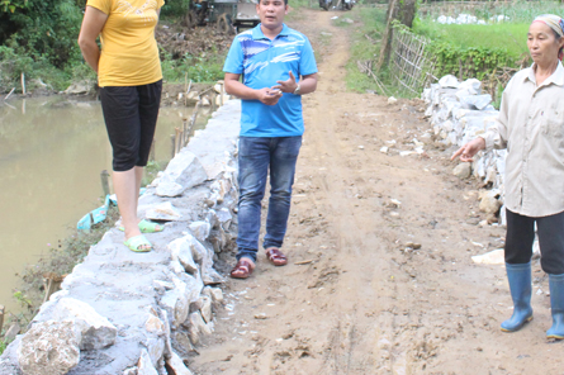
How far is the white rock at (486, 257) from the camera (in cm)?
460.5
